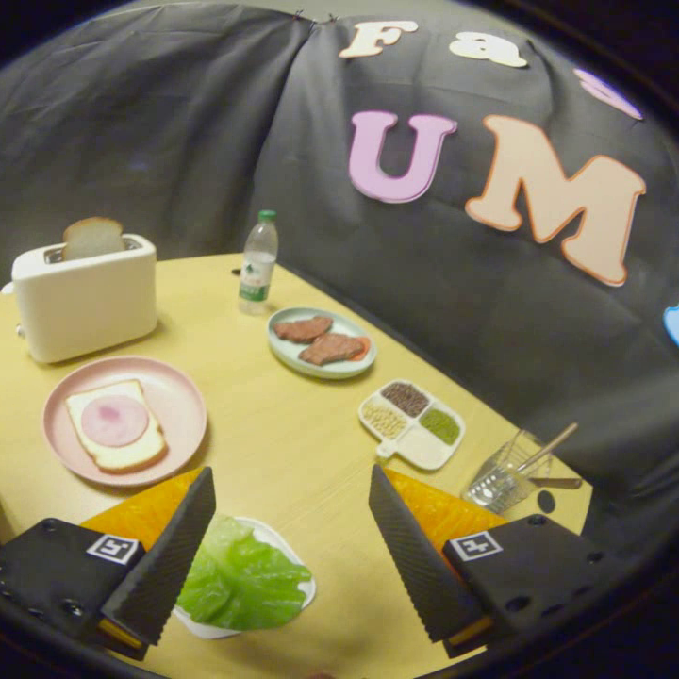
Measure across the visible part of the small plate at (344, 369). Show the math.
Physical span ~ 19.9 cm
Edges: (268, 333), (376, 354)
Span in pixels = sqrt((376 - 268)**2 + (354 - 333)**2) = 110 px
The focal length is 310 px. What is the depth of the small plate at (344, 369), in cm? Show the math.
Distance from the camera = focal length * physical span / span in pixels = 310 * 19.9 / 110 = 56.1 cm
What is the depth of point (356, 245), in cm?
70.2
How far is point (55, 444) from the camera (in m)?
0.246
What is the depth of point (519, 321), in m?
0.461
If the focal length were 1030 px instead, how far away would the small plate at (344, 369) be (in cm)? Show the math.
Distance from the camera = focal length * physical span / span in pixels = 1030 * 19.9 / 110 = 186.3 cm
